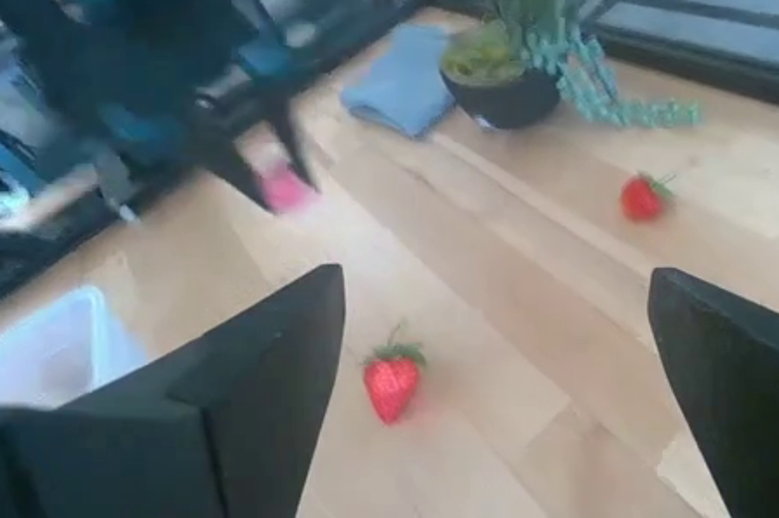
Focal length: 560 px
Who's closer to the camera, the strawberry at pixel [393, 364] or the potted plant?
the strawberry
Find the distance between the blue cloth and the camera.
It's about 535 millimetres away.
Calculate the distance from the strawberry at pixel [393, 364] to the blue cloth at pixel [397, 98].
That's roughly 291 millimetres.
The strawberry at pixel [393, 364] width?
Close to 32 millimetres.
